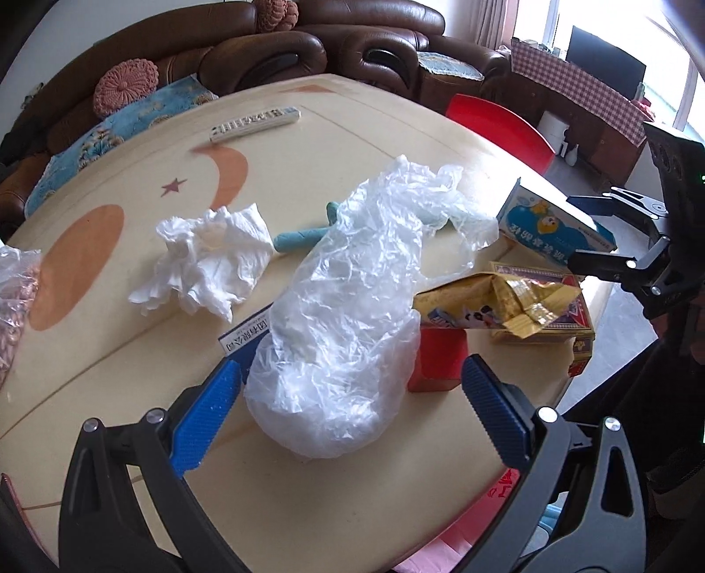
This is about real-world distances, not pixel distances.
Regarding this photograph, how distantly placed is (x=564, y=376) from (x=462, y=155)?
0.30 meters

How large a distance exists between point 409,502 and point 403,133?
41.5cm

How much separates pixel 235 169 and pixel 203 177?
0.136 ft

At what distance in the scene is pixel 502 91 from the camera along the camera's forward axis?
58.06 inches

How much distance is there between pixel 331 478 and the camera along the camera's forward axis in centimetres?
12.0

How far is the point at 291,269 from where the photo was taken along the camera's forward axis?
0.20 m

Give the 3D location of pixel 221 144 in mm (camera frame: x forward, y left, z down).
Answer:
(320, 189, -201)

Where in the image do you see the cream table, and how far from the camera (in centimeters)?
(132, 353), 14.9 centimeters

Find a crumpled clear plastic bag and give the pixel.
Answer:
(353, 309)

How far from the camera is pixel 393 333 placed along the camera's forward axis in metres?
0.12

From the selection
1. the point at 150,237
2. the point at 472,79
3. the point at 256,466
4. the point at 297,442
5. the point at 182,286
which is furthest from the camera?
the point at 472,79

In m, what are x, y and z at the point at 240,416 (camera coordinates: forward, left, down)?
(0.136, 0.066, 0.078)

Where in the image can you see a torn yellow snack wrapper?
(498, 304)

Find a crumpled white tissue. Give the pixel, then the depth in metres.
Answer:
[212, 260], 0.157 metres

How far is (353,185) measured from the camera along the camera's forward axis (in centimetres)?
26.1

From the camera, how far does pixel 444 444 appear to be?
0.13 metres

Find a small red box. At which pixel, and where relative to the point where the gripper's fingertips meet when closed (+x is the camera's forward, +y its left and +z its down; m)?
(439, 362), offset (0.000, -0.045, 0.005)

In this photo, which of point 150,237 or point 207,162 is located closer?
point 150,237

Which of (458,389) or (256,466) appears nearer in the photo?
(256,466)

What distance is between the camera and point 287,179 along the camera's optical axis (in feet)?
0.87

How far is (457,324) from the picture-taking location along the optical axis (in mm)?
140

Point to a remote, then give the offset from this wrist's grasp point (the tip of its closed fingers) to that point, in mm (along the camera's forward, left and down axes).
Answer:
(256, 124), offset (195, 140, -266)

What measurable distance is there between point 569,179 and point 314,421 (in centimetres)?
212.2
